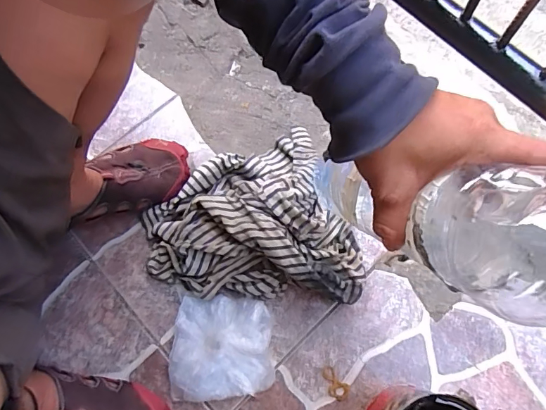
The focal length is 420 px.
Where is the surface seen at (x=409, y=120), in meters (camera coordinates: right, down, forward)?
(0.076, -0.047, 0.232)

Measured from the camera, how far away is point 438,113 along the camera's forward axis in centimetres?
24.1

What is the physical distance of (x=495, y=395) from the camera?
1.653 ft

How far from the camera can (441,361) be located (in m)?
0.517

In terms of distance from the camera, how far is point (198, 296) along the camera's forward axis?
1.766 ft

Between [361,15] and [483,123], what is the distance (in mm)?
91

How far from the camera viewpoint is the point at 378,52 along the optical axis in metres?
0.229

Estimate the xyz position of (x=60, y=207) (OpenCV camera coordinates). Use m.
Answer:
(-0.216, 0.003, 0.427)

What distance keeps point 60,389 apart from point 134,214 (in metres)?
0.232

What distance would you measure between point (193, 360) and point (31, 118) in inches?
12.79

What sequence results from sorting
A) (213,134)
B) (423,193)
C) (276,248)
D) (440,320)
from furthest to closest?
(213,134)
(440,320)
(276,248)
(423,193)

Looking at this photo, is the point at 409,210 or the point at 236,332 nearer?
the point at 409,210

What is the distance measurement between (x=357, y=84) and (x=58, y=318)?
0.513 m

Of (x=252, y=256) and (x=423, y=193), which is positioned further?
(x=252, y=256)

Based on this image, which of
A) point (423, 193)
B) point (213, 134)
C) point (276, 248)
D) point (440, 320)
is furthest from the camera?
point (213, 134)

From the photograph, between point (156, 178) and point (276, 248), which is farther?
point (156, 178)

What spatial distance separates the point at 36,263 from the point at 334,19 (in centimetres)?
35.4

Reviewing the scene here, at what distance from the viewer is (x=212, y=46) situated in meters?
0.710

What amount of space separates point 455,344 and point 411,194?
0.352 meters

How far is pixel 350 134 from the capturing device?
0.801ft

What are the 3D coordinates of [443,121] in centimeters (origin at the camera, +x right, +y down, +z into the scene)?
(9.8, -4.8, 23.9)

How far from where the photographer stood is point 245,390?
0.491 m

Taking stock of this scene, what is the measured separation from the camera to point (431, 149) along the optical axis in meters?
0.240
